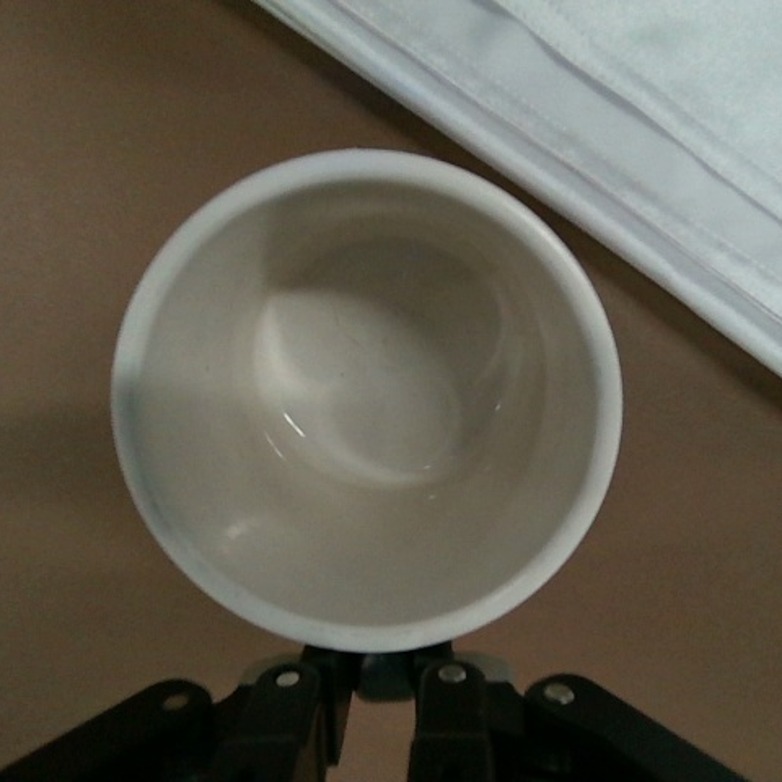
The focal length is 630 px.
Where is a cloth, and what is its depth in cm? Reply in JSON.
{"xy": [746, 147], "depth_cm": 19.8}
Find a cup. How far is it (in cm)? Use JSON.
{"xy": [367, 395], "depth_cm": 17.9}
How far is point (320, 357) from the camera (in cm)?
17.7
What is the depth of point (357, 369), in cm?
17.8
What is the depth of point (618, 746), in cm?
9.5
